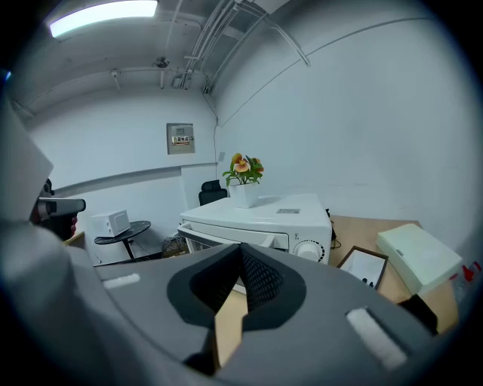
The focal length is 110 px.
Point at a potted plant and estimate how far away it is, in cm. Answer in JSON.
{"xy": [245, 170], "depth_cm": 29.3}
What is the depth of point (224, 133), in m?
1.85
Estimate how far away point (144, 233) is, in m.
1.41
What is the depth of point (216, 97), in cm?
183.9
